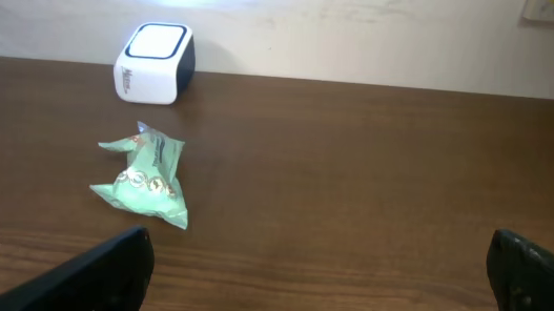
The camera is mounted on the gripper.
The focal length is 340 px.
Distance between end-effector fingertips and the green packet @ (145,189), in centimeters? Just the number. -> 25.5
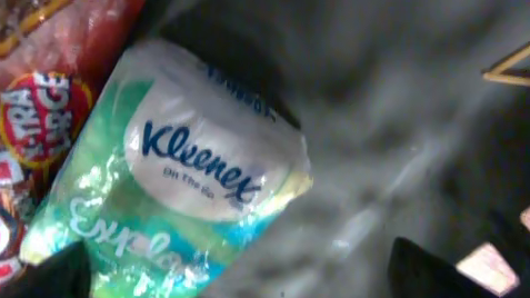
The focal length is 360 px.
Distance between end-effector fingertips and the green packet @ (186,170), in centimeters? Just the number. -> 3.1
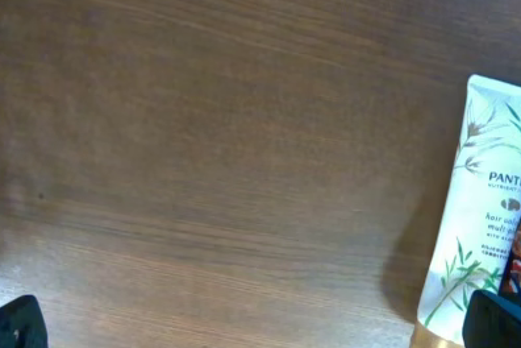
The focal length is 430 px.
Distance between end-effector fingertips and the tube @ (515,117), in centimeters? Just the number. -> 27.9
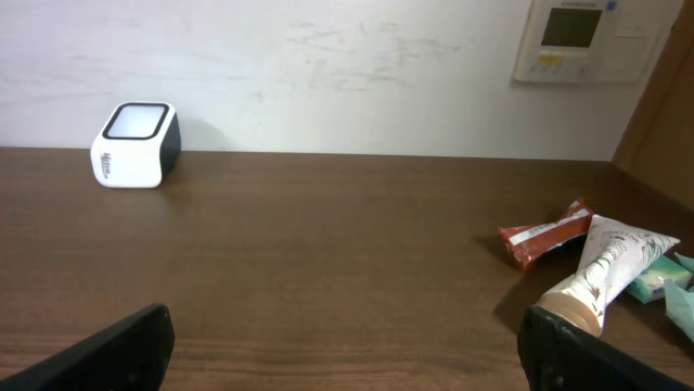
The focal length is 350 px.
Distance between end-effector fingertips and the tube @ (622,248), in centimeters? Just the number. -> 34.7
